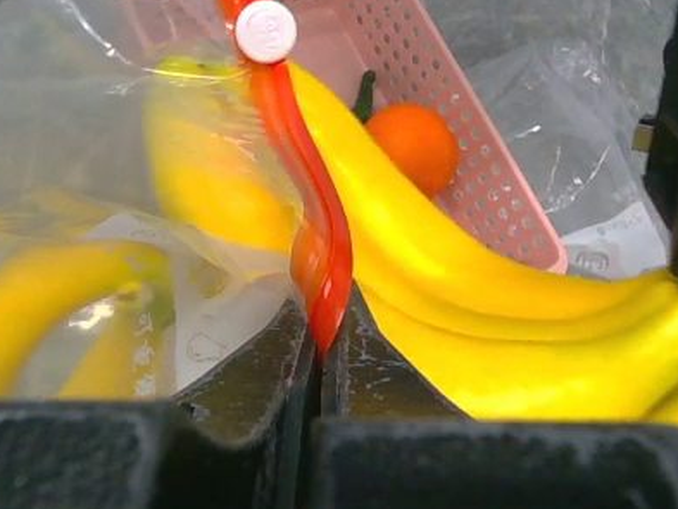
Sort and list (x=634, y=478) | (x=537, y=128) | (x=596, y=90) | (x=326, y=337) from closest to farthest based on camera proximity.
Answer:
1. (x=634, y=478)
2. (x=326, y=337)
3. (x=537, y=128)
4. (x=596, y=90)

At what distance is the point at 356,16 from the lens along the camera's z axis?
0.54 meters

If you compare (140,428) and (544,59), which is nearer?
(140,428)

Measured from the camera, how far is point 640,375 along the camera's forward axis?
14.6cm

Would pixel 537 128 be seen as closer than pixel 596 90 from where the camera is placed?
Yes

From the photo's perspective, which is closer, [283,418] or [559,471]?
[559,471]

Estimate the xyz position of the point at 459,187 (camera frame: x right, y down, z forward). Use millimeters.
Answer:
(92, -52, 510)

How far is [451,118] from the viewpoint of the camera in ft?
1.62

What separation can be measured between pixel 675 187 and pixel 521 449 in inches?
7.37

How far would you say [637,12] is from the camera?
0.74 metres

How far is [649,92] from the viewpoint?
0.70 metres

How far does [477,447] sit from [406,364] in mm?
61

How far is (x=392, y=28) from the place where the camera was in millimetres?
511

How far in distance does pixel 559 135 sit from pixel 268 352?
57.4cm

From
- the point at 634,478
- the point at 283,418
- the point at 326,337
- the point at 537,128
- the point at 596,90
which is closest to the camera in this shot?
the point at 634,478

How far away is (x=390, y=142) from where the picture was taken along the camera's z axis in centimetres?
46.0

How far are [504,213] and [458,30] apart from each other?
8.49 inches

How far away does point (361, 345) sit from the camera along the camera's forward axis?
10.2 centimetres

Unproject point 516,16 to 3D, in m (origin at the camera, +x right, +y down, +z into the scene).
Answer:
(0.177, -0.237, 0.651)

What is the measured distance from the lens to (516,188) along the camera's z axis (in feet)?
1.55

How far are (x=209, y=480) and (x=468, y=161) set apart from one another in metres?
0.47

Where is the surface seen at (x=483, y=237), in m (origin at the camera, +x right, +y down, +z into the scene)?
(0.110, -0.013, 0.508)

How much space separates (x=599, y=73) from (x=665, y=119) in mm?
515
